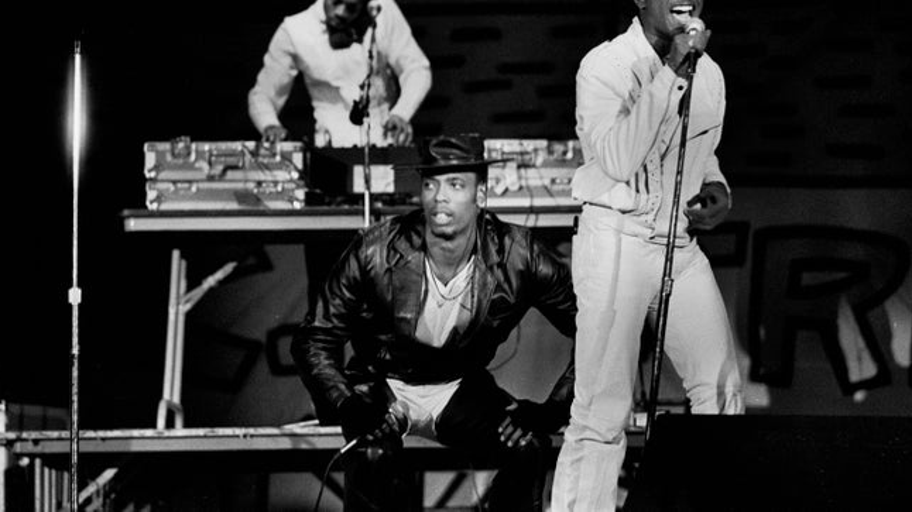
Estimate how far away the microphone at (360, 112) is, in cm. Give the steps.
Edges: (361, 96), (358, 125)
True size parallel to the image plane ≈ 12.4 cm
Size in the image = √((361 - 358)² + (125 - 96)²) = 29 px
Focal length ≈ 2670 px
Distance from the camera = focal length × true size / size in the image = 2670 × 12.4 / 29 = 1141.7 cm
